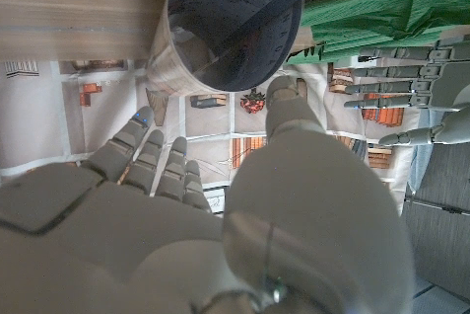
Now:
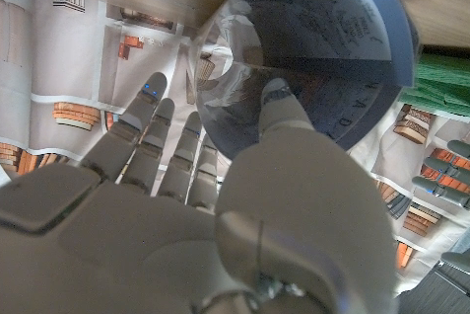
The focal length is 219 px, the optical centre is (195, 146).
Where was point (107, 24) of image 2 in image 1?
[63, 80]
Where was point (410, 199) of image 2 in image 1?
[365, 141]
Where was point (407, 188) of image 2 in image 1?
[359, 132]
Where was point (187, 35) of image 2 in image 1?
[140, 67]
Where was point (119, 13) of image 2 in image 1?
[72, 67]
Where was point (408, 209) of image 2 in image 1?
[367, 151]
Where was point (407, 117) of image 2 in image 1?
[334, 77]
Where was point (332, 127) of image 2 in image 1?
[275, 55]
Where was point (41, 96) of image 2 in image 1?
[11, 168]
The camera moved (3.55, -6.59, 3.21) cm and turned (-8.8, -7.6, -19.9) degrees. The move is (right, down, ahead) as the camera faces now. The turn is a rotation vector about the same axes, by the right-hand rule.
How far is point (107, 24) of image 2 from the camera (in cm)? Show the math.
In image 1: (63, 80)
Lens distortion: small, but non-square pixels can throw off triangulation
Estimated depth ≈ 55.1 cm
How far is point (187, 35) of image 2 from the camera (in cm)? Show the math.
In image 1: (140, 67)
Lens distortion: small, but non-square pixels can throw off triangulation
Estimated depth ≈ 56.3 cm
